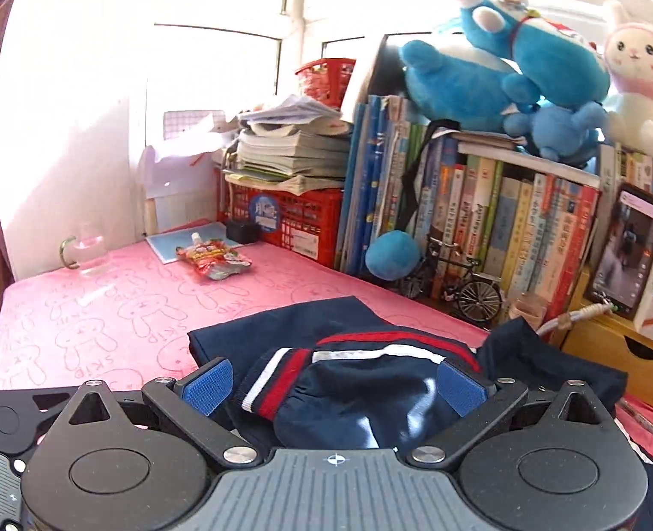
Prompt: Please report the distance between the lens and the point at (324,154). (in inches) Use a full sentence.
Response: Measured from the camera, the point at (324,154) is 19.5 in away.

Prompt: Compute the depth of the point at (388,25) in camera coordinates. (in inches) Use a full sentence.
Response: From the lens, the point at (388,25) is about 22.4 in away.

Prompt: I want to know how far the point at (459,108) is from the camera. (in inches) Use a full sentence.
Response: The point at (459,108) has a depth from the camera of 14.7 in.

